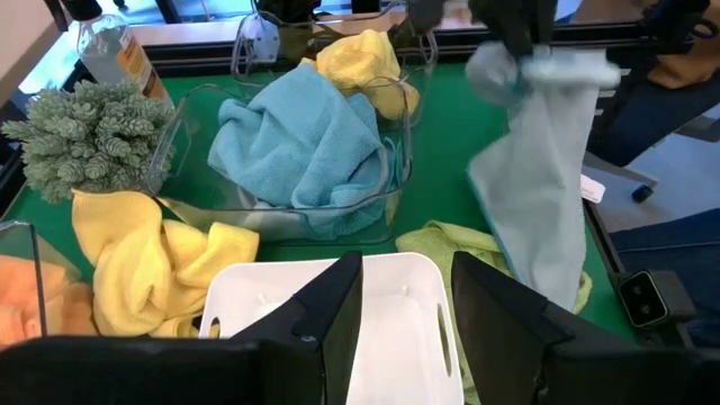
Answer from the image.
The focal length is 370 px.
1. Camera-to-point (629,294) range in centimetres? A rough figure will do. Tell me briefly.
Roughly 35 centimeters.
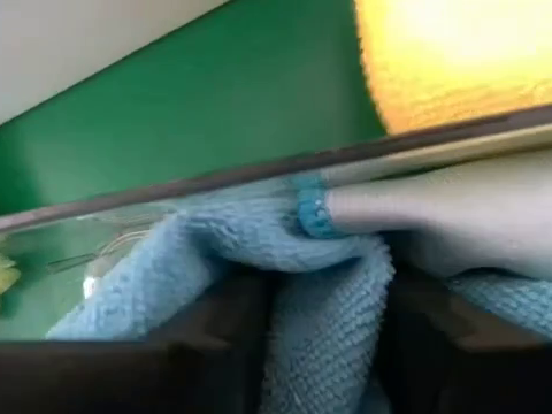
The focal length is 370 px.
2. Camera-to-point (331,300) range in centimetres? A rough figure will do. Tell me briefly.
Roughly 8 centimeters.
